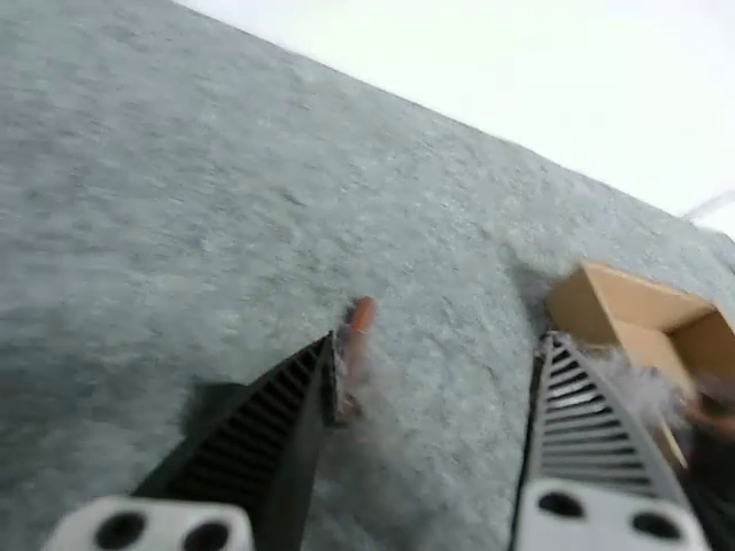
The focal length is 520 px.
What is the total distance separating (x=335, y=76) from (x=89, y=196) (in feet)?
0.793

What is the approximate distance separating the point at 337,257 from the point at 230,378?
98mm

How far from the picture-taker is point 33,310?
18.8 centimetres

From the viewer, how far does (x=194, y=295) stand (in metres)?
0.225

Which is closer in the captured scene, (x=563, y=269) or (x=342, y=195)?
(x=342, y=195)

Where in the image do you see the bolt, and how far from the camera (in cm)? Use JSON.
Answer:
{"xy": [358, 323], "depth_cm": 25.2}

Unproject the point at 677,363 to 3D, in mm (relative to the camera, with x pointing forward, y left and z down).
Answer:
(402, -240, 66)

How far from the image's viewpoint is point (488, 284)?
1.120 feet

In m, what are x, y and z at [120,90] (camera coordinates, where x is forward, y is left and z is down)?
(0.282, 0.133, -0.102)

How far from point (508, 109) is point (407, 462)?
379 mm

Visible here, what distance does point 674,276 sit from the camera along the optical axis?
0.523m

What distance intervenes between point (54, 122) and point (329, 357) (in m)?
0.206

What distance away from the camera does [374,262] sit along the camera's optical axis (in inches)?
11.68

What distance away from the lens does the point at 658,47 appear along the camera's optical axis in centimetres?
47.4

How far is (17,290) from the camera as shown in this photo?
19.0cm

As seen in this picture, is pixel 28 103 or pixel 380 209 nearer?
pixel 28 103

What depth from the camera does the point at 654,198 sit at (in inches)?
24.94
